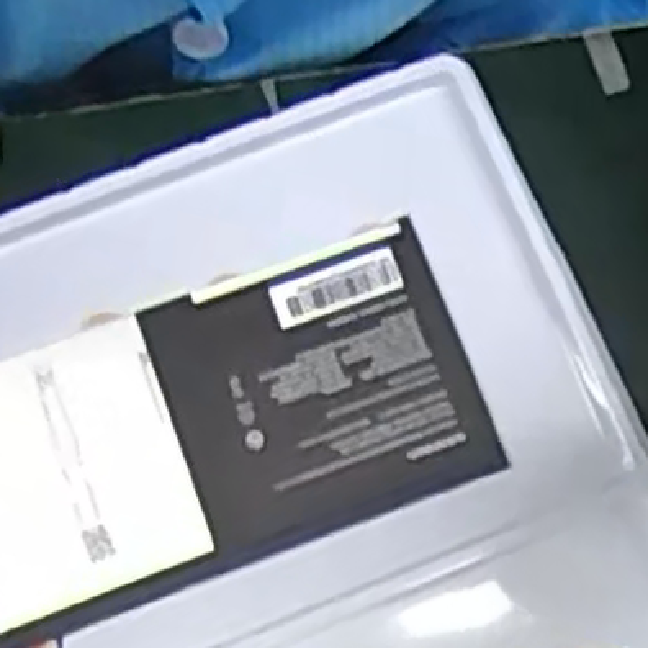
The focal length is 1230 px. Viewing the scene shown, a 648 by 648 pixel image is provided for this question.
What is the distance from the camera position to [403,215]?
421 millimetres

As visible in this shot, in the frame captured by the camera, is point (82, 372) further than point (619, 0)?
No

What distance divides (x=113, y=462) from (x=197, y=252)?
0.075 m

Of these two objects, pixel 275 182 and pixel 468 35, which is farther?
pixel 468 35

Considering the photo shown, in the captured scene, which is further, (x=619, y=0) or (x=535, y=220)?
(x=619, y=0)

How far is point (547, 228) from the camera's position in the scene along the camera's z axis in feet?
1.368

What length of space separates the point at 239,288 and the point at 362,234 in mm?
46

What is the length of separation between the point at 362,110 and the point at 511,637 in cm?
18.2

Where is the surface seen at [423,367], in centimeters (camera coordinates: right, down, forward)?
(3.3, 1.4, 40.6)

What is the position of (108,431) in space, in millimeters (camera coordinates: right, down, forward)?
(-70, 35, 401)

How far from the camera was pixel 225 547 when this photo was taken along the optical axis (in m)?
0.394

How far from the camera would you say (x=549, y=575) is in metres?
0.391

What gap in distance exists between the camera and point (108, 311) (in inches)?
16.18

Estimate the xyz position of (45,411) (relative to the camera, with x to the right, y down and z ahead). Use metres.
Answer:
(-0.091, 0.028, 0.403)

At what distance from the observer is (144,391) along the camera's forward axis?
0.406m

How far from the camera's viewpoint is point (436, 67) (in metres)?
0.425

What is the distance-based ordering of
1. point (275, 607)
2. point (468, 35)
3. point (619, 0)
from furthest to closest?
point (619, 0) → point (468, 35) → point (275, 607)

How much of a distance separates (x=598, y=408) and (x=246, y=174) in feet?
0.463

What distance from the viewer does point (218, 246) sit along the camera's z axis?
418mm

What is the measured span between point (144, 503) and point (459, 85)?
0.176m

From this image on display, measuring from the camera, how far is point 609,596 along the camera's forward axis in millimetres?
388

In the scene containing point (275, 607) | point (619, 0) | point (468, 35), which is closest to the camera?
point (275, 607)

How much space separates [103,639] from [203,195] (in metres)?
0.147
